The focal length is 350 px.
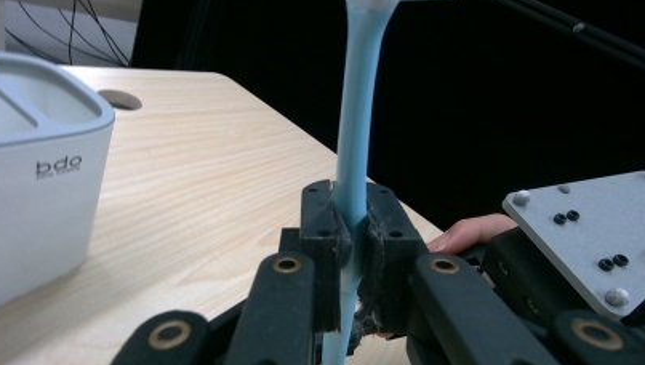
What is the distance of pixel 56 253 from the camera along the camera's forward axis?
0.650ft

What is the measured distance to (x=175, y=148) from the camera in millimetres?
388

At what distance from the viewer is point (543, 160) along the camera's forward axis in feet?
2.749

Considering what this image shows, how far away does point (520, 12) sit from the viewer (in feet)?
2.637

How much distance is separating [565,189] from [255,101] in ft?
1.697

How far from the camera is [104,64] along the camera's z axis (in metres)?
1.780

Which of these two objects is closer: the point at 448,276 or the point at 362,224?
the point at 448,276

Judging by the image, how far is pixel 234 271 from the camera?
0.926 feet

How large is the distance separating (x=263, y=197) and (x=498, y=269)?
0.867 feet

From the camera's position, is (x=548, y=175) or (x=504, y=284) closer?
(x=504, y=284)

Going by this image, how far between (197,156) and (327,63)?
2.661ft

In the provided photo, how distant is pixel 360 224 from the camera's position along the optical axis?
0.303ft

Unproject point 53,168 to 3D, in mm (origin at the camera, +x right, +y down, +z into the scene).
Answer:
(-126, -6, 160)

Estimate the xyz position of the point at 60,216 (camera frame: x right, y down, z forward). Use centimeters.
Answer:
(-14.0, 1.8, 18.2)

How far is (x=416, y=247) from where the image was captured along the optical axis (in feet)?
0.258

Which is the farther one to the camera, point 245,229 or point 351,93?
point 245,229

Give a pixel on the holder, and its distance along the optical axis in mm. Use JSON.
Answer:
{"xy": [34, 178], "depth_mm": 155}

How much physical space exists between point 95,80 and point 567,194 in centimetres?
50.0
